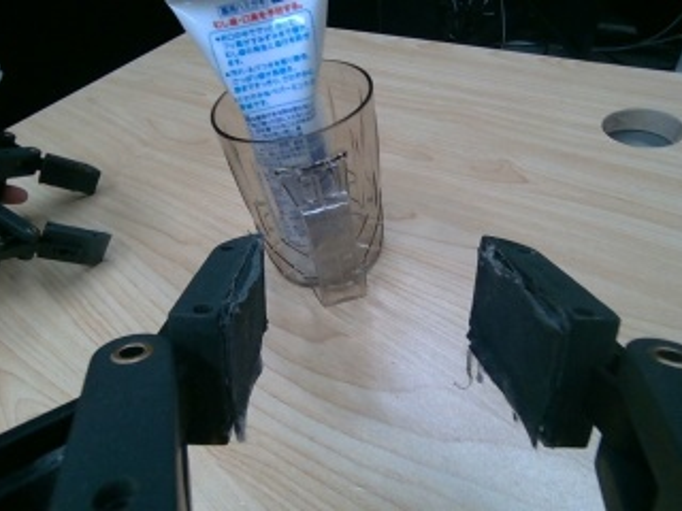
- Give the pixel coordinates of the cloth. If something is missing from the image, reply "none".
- none
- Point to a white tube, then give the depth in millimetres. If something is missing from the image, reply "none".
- 261,64, 185 millimeters
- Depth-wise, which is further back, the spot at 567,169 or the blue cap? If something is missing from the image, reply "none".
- none
